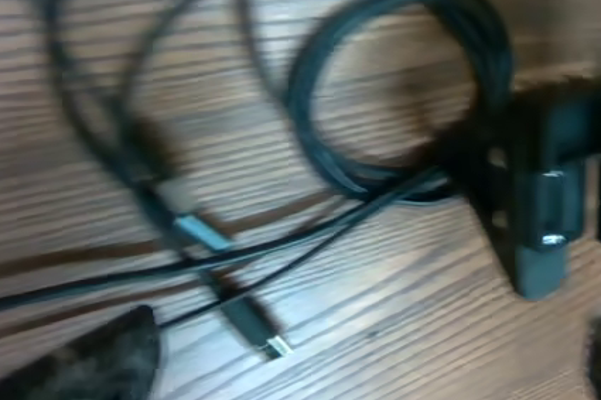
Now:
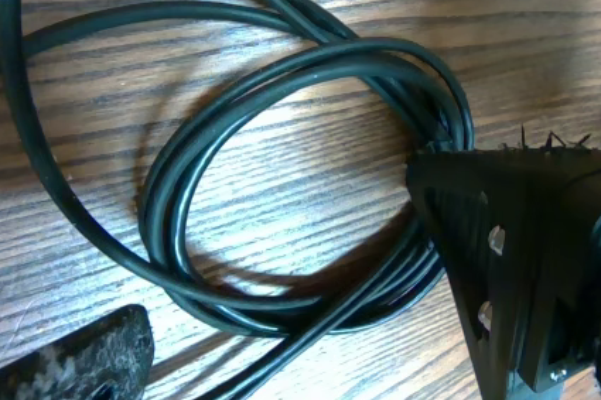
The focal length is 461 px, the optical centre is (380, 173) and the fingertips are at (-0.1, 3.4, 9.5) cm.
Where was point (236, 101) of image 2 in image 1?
[367, 4]
